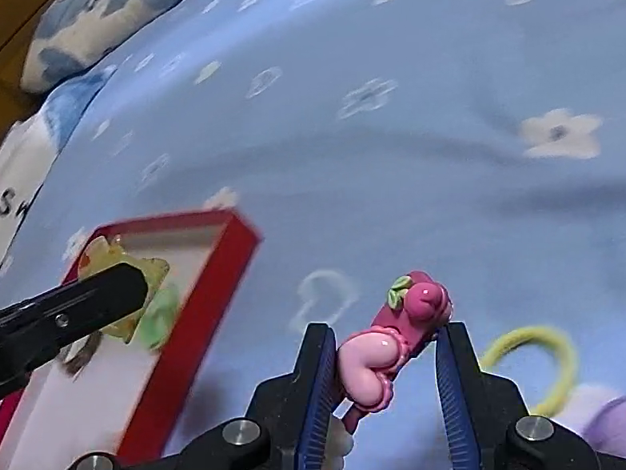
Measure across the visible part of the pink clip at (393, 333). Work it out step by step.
True size: about 3.6 cm
Endpoints: (348, 397), (432, 279)
Size in pixels = sqrt((432 - 348)^2 + (397 - 279)^2) = 145 px
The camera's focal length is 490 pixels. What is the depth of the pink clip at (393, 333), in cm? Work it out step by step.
Depth = focal length * true size / size in pixels = 490 * 3.6 / 145 = 12.2 cm
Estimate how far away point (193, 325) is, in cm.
24.9
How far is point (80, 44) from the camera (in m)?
0.962
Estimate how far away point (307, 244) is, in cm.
26.9
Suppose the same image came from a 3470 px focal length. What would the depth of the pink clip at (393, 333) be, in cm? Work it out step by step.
Depth = focal length * true size / size in pixels = 3470 * 3.6 / 145 = 86.2 cm
